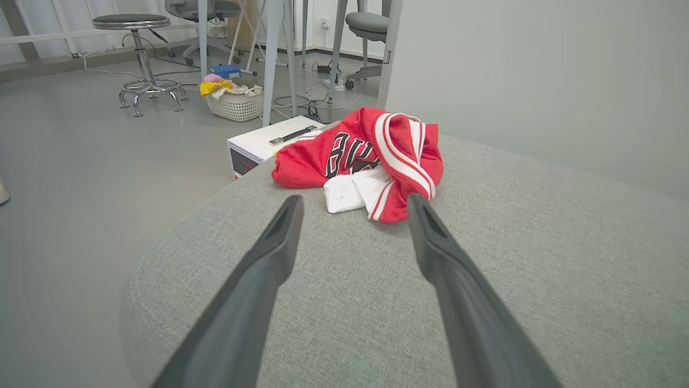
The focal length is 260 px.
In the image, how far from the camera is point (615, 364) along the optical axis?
180mm

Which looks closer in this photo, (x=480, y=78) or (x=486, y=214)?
(x=486, y=214)

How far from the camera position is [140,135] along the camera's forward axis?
4.122ft

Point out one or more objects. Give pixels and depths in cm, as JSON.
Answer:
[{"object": "stool", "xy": [141, 59], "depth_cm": 133.4}]

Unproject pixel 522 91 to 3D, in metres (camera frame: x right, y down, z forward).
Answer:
(0.424, -0.221, 0.610)

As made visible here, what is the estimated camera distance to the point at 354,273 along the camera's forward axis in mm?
237

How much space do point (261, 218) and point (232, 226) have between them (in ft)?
0.103

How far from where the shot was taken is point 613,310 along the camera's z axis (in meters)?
0.211

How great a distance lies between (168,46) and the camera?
8.066 feet

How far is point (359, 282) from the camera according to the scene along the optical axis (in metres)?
0.231

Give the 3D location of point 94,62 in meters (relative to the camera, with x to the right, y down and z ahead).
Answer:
(-2.102, -1.030, 2.114)

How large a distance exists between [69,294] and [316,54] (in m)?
2.983

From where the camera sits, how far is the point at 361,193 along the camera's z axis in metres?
0.293

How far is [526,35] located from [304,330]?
0.708m

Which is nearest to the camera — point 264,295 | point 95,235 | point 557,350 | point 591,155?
point 264,295

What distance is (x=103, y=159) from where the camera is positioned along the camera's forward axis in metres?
1.063

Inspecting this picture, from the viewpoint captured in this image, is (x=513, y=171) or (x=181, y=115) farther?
(x=181, y=115)

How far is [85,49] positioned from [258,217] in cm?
289.5
